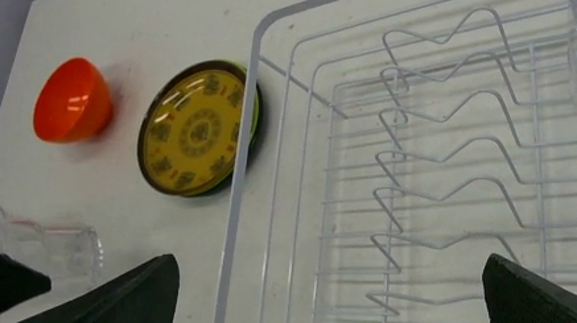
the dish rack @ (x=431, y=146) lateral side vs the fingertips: right
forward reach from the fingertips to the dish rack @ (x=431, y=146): 21.4 cm
